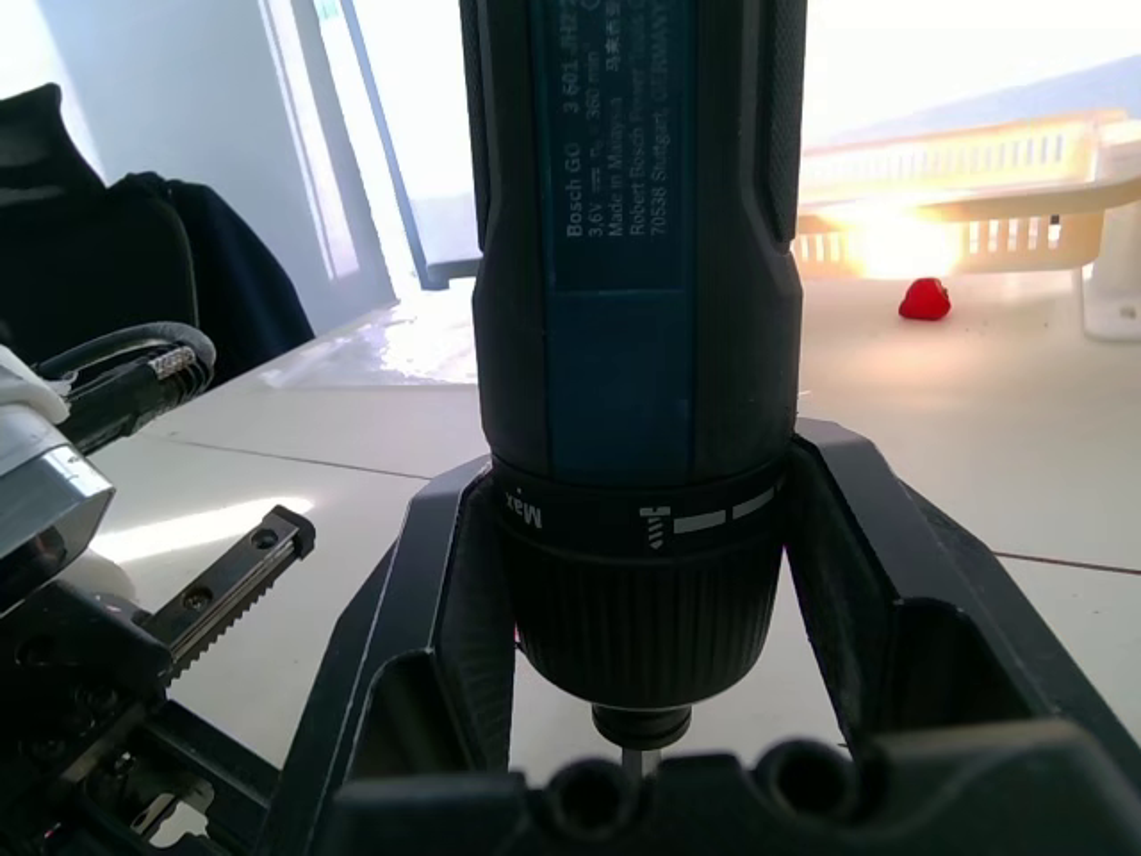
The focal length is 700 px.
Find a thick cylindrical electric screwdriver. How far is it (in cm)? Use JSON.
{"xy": [635, 123], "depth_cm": 6.2}
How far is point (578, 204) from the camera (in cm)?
6.5
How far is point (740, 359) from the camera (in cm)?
6.9
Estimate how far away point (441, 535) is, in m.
0.074
